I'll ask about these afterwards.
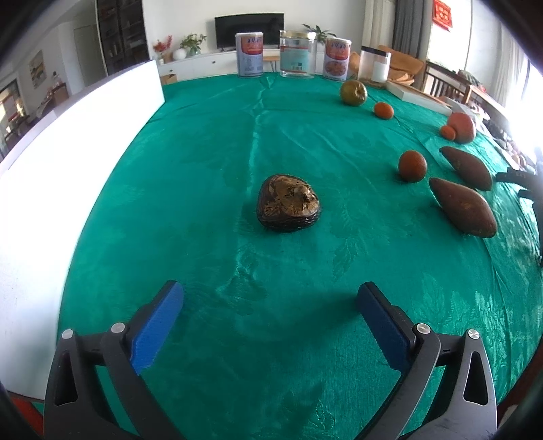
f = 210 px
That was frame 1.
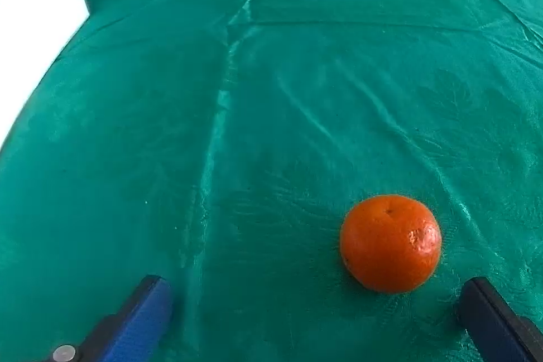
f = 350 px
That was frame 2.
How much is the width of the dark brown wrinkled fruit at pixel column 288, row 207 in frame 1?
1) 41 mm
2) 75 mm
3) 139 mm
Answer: 1
